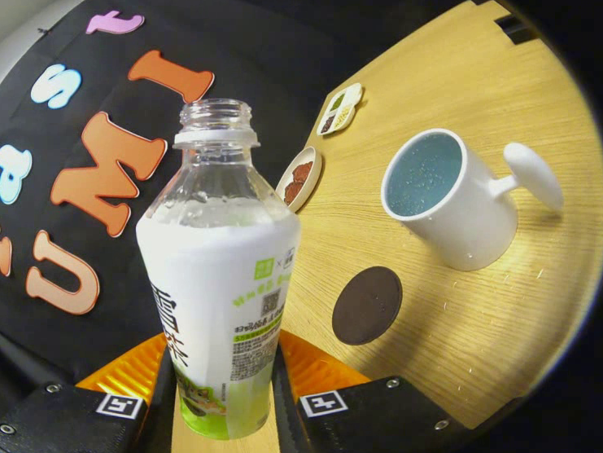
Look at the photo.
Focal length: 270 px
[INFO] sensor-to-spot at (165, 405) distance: 7.0 centimeters
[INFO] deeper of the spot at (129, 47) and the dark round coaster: the spot at (129, 47)
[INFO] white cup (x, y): (449, 195)
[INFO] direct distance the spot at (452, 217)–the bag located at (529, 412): no bag in view
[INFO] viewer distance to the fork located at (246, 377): not in frame
